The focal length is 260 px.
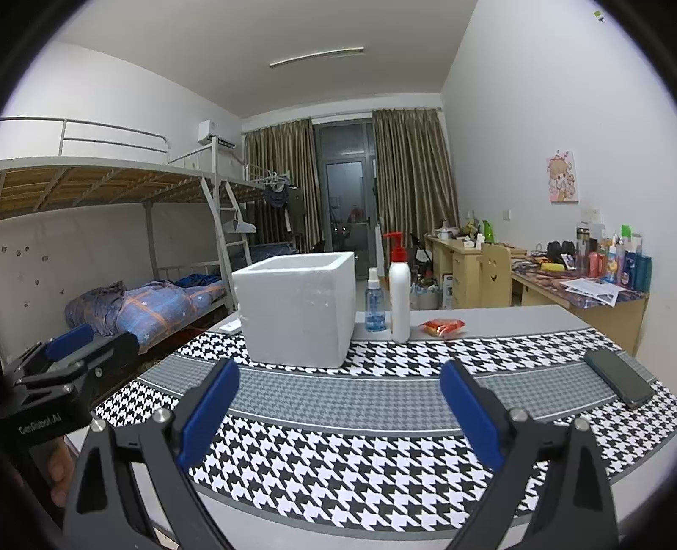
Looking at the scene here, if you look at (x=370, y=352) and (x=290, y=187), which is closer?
(x=370, y=352)

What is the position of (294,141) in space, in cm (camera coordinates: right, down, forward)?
(-73.1, -237.4, 369.9)

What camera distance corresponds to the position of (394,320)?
18.00 inches

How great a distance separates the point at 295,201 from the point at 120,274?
2585 mm

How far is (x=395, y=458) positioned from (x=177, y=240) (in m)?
3.159

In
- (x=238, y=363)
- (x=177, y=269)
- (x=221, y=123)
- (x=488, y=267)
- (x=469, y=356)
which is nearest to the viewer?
(x=469, y=356)

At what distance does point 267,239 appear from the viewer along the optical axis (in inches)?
163.23

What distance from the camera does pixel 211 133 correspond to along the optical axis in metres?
2.783

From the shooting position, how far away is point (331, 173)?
155.69 inches

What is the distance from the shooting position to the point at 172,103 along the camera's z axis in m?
2.109

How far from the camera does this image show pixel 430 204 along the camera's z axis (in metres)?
3.628

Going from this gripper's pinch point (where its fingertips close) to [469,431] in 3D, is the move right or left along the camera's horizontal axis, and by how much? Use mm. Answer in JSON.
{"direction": "right", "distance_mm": 47}

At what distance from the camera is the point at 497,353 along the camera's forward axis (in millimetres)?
377

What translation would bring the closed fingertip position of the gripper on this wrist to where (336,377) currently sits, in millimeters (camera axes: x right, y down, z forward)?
(-6, 98, 247)

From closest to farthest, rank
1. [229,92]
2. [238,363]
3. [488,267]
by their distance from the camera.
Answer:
[238,363] < [488,267] < [229,92]

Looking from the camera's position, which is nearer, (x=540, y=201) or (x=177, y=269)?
(x=540, y=201)

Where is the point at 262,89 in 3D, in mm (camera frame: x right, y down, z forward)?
(-1145, -2973, 2928)

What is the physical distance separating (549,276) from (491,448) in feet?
3.692

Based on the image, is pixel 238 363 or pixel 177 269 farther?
pixel 177 269

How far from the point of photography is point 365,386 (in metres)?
0.347

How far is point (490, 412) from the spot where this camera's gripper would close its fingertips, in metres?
0.078

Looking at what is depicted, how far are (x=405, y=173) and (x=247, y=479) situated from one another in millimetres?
4026

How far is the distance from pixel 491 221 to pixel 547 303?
1.979 meters

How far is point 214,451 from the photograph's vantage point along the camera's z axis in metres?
0.224

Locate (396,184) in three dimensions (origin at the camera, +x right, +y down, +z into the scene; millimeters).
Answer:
(865, -1557, 3632)

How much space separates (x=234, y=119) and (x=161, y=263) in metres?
2.887

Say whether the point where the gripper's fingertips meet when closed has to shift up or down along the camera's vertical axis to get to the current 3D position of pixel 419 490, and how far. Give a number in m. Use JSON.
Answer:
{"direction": "down", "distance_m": 0.145}
